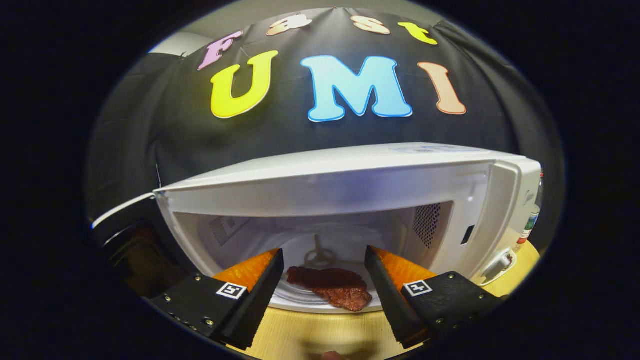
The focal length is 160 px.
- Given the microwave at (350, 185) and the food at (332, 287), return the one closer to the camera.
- The microwave
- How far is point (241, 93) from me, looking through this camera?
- 44.6 cm
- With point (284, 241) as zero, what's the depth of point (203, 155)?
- 20.6 cm
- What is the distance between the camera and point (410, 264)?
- 9.9 cm
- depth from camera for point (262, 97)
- 44.6 cm
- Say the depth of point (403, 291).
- 6.8 cm
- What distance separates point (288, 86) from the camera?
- 43.0 cm
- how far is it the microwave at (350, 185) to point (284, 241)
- 26.5 cm
